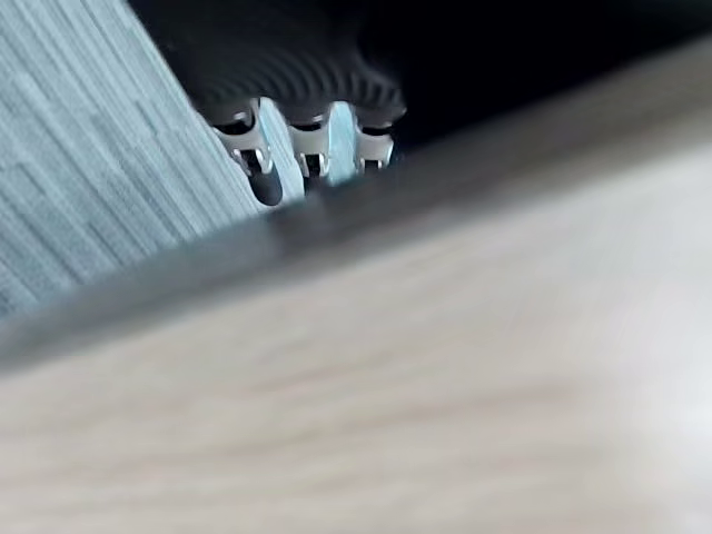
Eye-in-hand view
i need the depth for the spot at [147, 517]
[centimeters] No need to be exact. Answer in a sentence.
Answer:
The spot at [147, 517] has a depth from the camera of 7 cm.
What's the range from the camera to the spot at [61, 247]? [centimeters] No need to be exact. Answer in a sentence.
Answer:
The camera is separated from the spot at [61, 247] by 69 cm.
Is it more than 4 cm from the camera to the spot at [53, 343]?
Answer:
Yes
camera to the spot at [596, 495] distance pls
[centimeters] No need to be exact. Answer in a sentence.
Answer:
The camera is separated from the spot at [596, 495] by 4 cm.
